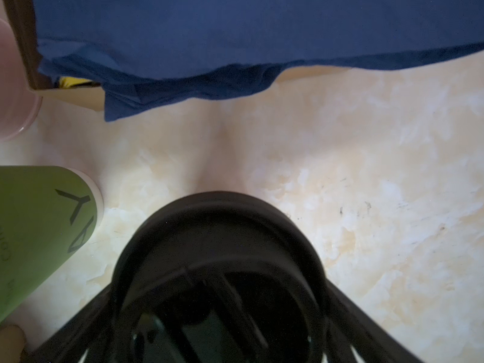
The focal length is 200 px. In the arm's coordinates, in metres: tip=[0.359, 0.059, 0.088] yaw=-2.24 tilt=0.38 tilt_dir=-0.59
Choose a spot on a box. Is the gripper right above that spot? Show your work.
Box: pixel (21, 21)
Where the gripper would land: (223, 230)
Gap right in the image ≈ -0.105 m
Gap up in the image ≈ 0.123 m
Image right, in the arm's axes = (cos(yaw), sin(yaw)) = (cos(-2.24), sin(-2.24)) = (-0.620, -0.784)
Image up, in the arm's axes = (-sin(yaw), cos(yaw)) = (0.784, -0.620)
Move = gap right × image right + gap up × image up = -0.105 × (-0.620, -0.784) + 0.123 × (0.784, -0.620) = (0.162, 0.006) m
New position = tip + move = (0.359, 0.059) + (0.162, 0.006) = (0.521, 0.065) m
Length of the move = √(0.162² + 0.006²) = 0.162 m
Lined up (within 0.02 m)? 0.162 ≥ 0.02, so no
